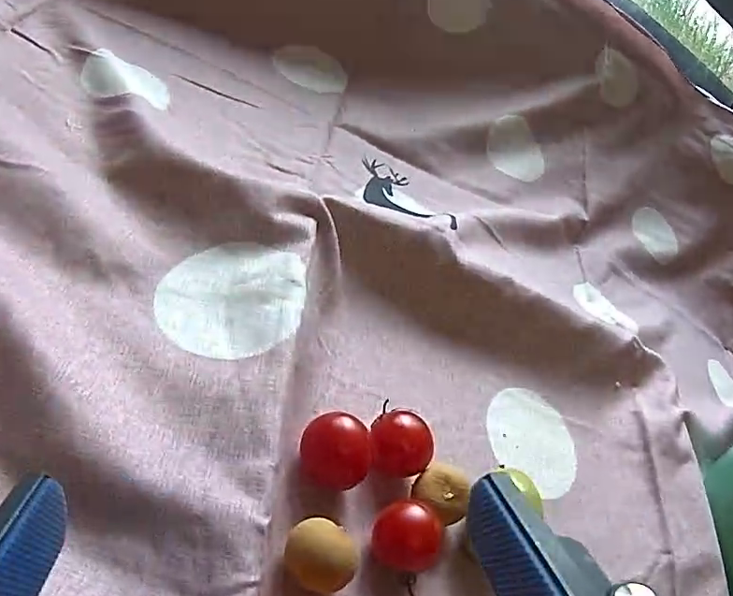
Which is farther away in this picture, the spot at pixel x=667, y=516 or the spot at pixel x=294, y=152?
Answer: The spot at pixel x=294, y=152.
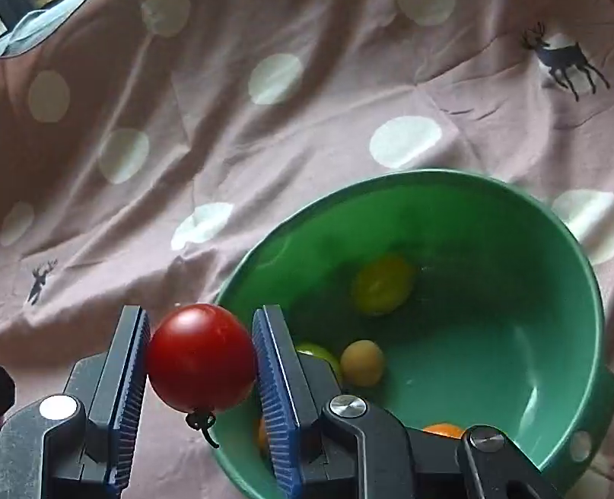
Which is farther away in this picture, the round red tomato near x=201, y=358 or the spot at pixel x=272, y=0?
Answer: The spot at pixel x=272, y=0.
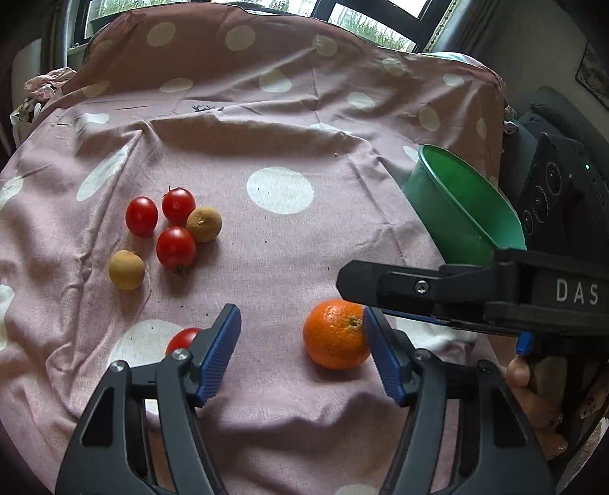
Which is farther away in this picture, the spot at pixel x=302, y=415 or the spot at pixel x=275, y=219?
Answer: The spot at pixel x=275, y=219.
